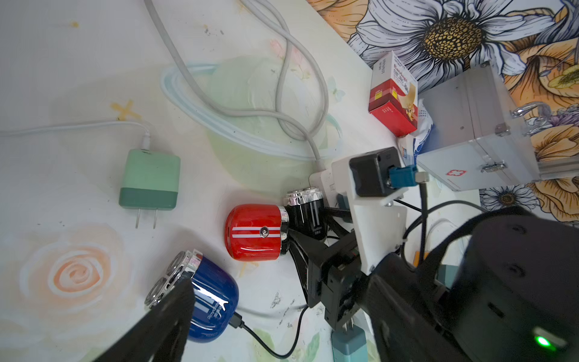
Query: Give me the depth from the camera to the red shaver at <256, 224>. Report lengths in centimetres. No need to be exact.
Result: Maybe 21 centimetres.
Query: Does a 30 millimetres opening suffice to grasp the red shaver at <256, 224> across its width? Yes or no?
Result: No
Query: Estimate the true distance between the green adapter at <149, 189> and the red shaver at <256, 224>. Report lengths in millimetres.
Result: Looks like 100 millimetres.
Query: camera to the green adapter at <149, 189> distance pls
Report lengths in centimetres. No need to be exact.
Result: Its depth is about 17 centimetres.
